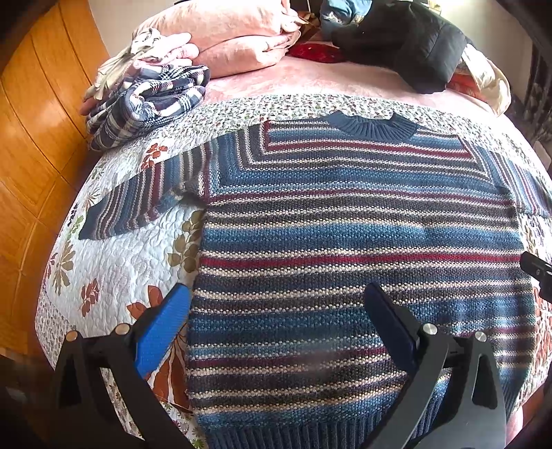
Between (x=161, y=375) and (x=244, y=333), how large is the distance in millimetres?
131

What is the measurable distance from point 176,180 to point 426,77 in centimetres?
66.5

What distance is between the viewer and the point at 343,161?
0.299 meters

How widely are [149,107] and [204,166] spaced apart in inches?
11.04

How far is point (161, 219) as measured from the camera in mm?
304

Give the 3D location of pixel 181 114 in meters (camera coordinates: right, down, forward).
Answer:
(-0.266, -0.310, 0.483)

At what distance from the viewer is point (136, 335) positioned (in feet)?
0.208

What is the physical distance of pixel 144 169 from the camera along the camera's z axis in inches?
15.04

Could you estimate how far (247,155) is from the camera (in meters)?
0.329

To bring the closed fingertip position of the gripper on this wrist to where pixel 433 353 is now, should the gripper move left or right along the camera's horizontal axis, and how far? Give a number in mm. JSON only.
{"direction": "right", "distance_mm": 57}

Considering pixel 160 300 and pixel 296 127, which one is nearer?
pixel 160 300

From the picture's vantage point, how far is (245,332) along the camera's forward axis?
19.5cm

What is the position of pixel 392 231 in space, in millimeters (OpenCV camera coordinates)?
(139, 6, 231)

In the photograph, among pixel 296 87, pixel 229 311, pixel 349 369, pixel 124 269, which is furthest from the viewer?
pixel 296 87

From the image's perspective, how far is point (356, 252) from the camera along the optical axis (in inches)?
8.99

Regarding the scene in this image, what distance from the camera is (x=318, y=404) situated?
0.147 meters

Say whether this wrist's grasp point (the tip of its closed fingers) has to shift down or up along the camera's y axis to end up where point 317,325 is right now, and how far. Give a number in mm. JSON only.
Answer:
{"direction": "down", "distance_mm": 63}

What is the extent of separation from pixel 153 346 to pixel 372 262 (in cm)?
21.8

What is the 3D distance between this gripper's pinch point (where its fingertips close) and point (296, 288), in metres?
0.090

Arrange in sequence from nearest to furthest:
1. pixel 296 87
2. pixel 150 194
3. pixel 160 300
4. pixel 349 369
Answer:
1. pixel 349 369
2. pixel 160 300
3. pixel 150 194
4. pixel 296 87

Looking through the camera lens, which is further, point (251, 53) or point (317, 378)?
point (251, 53)

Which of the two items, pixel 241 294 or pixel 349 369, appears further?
pixel 241 294

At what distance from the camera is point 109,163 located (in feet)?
1.517

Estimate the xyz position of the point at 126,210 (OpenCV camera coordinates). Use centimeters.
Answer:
(-28.4, -3.0, 32.6)

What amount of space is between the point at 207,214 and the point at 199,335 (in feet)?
0.516

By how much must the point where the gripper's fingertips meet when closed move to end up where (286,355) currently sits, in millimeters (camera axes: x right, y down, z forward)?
(9, 91, 48)
